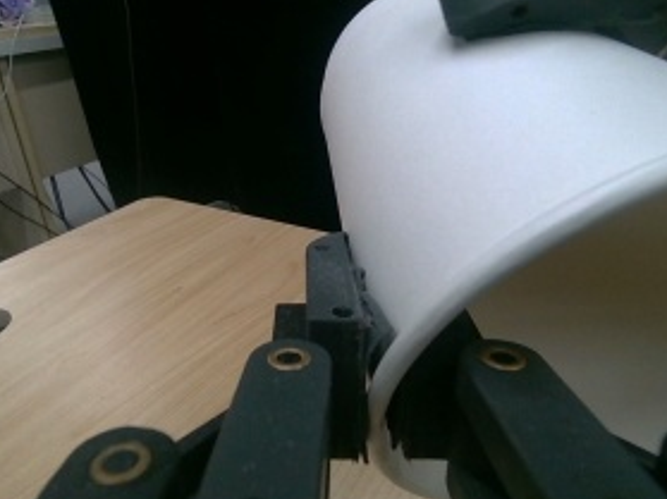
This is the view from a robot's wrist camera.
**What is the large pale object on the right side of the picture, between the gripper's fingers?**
A white cup

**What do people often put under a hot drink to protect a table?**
A coaster

**Can you tell if the spot at pixel (x=5, y=352) is closer to the camera than the white paper cup at (x=570, y=201)?**
No

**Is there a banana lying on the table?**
No, there is no banana on the table in view.

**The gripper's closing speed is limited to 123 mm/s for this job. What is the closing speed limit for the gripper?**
123 mm/s

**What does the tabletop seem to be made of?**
It seems to be made of light-coloured wood.

